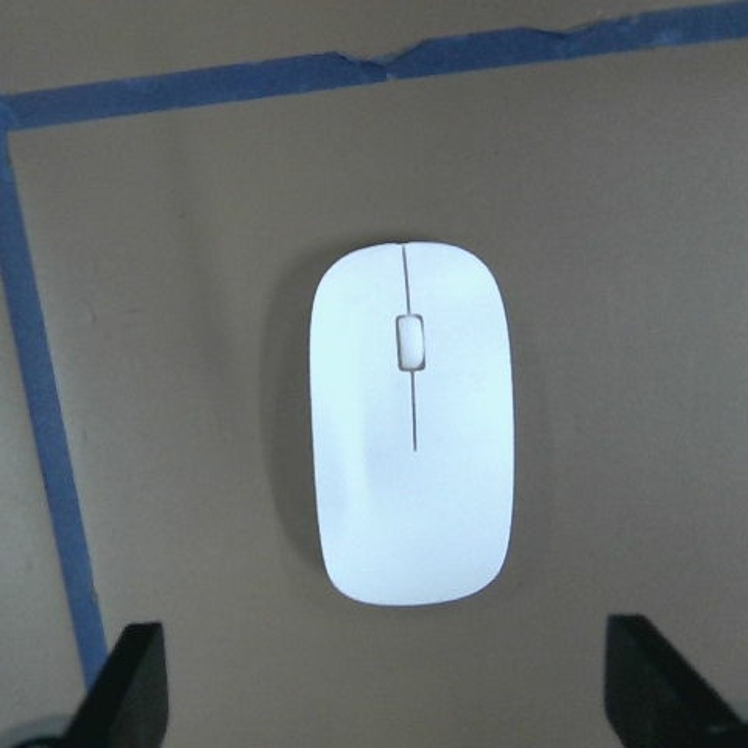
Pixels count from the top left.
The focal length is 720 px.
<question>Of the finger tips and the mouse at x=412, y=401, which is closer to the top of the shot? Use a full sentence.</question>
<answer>The mouse at x=412, y=401 is closer to the top edge than the finger tips.</answer>
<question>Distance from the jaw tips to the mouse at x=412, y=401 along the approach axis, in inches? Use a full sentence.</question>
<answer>The approach depth from the fingertips to the mouse at x=412, y=401 is about 1.8 inches.</answer>
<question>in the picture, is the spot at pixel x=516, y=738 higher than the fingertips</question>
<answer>No.</answer>
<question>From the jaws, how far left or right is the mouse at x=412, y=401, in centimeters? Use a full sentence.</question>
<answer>Compared with the fingertips, the mouse at x=412, y=401 sits off to the side by 1.1 centimeters to the right.</answer>
